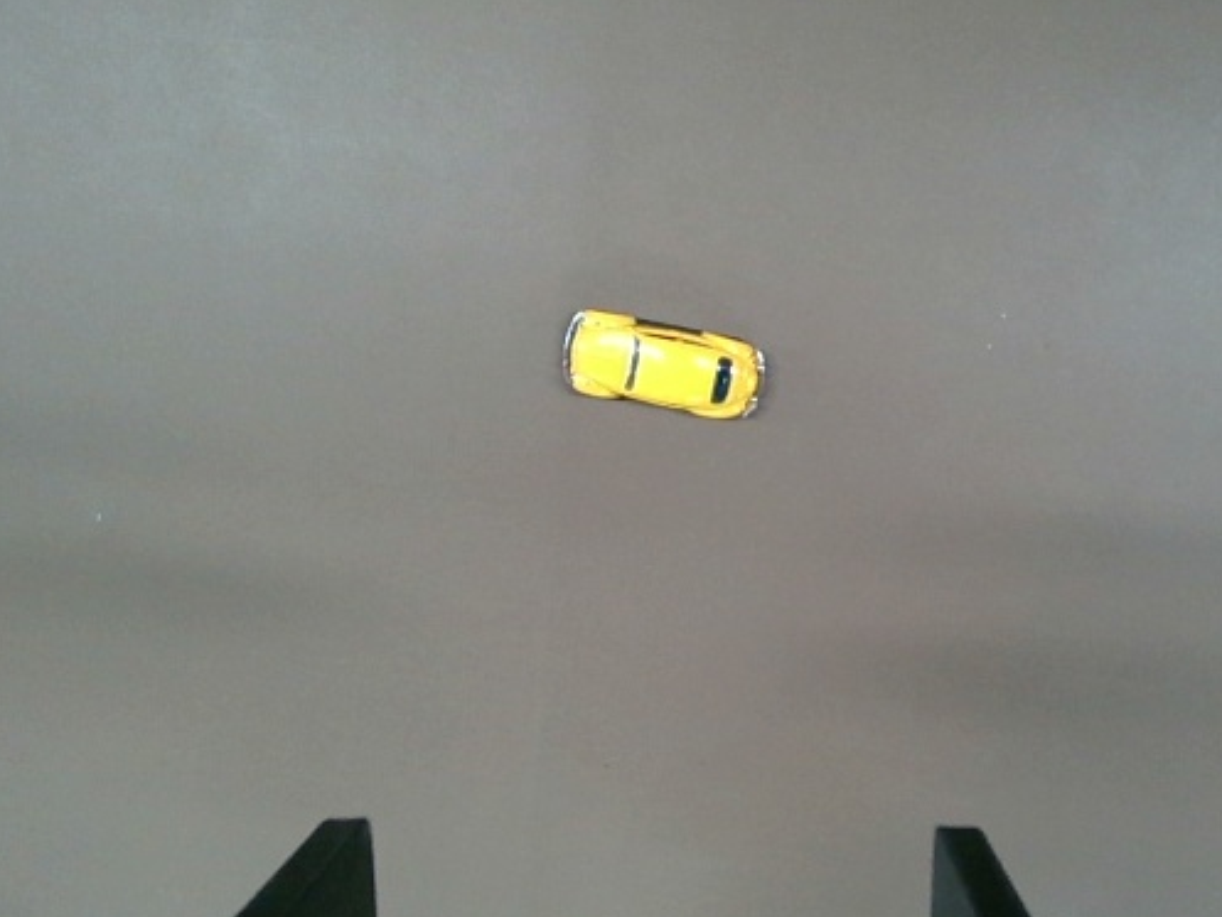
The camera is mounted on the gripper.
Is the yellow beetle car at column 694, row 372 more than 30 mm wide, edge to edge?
Yes
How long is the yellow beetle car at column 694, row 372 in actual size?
Roughly 114 mm at its longest.
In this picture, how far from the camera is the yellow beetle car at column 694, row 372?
Depth: 520 mm.
